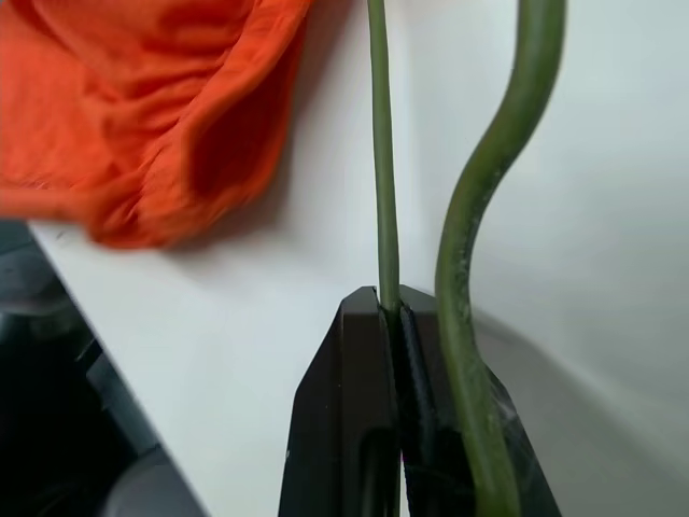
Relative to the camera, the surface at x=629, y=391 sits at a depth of three inches.
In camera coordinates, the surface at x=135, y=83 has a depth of five inches.
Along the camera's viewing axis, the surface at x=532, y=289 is three inches out.
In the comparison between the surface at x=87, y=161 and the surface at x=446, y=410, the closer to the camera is the surface at x=446, y=410.
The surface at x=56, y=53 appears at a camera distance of six inches.
